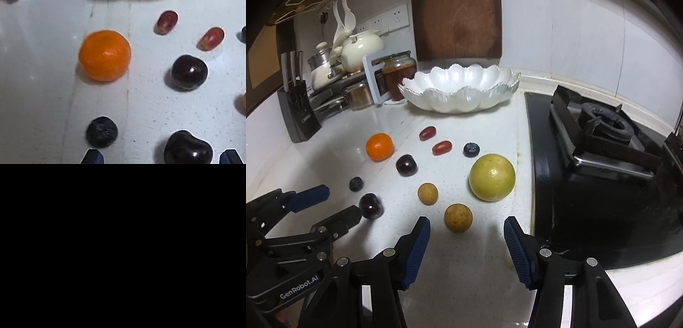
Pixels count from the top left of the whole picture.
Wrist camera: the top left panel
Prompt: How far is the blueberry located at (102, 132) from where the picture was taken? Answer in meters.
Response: 0.168 m from the camera.

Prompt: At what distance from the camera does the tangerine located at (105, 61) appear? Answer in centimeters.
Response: The depth is 19.6 cm.

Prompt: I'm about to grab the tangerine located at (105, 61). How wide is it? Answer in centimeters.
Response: Looks like 4.3 cm.

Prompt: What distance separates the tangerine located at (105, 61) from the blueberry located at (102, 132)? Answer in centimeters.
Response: That's roughly 5.8 cm.

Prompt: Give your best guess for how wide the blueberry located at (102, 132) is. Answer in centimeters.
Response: 2.4 cm, roughly.

